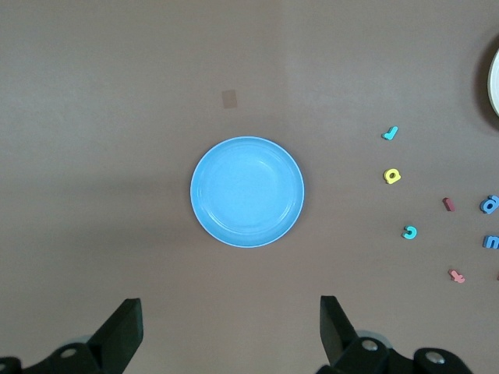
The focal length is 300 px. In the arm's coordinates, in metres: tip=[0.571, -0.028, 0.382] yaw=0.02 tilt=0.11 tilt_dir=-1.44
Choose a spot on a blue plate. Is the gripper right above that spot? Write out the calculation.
Blue plate: at (246, 185)
Where the gripper would land: (243, 183)
Error right in the image ~ 0.005 m
Error up in the image ~ -0.002 m
Image right, in the arm's axes = (cos(yaw), sin(yaw)) = (cos(0.02), sin(0.02)) = (1.000, 0.020)
Image up, in the arm's axes = (-sin(yaw), cos(yaw)) = (-0.020, 1.000)
Move = error right * image right + error up * image up = 0.005 * (1.000, 0.020) + (-0.002) * (-0.020, 1.000) = (0.005, -0.002) m
Target = tip + move = (0.571, -0.028) + (0.005, -0.002) = (0.576, -0.030) m
Distance to move = sqrt(0.005**2 + (-0.002)**2) = 0.005 m
Lined up (within 0.02 m)? 0.005 < 0.02, so yes
